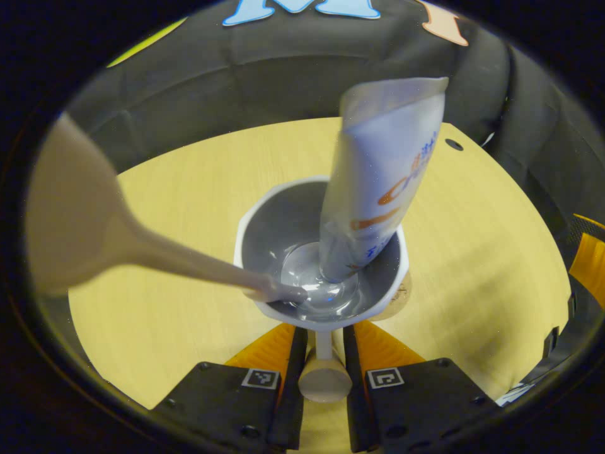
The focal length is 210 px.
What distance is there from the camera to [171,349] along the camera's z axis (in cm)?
17.0

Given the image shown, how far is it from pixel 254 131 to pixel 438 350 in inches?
22.52

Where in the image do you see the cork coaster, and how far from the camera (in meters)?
(399, 297), 0.207 meters

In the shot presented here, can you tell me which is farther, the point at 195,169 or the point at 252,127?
the point at 252,127

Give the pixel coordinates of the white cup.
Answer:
(268, 208)

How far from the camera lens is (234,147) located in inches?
15.13

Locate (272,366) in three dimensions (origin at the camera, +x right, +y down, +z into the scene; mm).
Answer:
(-16, 74, 73)

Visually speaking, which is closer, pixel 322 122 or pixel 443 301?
pixel 443 301

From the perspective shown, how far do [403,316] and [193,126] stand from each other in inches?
24.83

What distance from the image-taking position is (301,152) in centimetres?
36.2

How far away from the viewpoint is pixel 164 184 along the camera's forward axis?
340 millimetres

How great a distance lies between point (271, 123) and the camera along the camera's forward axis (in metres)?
0.472

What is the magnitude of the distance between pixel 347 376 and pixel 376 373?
12mm

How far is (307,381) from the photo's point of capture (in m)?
0.060

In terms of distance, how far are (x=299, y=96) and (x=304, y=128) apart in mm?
121

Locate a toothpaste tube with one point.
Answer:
[378,183]

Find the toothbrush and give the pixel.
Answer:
(167, 252)

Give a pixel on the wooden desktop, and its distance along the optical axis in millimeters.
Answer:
(482, 252), 234 millimeters

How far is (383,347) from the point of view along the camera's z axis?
81 millimetres

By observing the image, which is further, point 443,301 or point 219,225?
point 219,225

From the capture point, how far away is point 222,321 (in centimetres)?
20.3

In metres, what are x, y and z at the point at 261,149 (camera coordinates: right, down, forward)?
(-0.084, -0.175, 0.373)
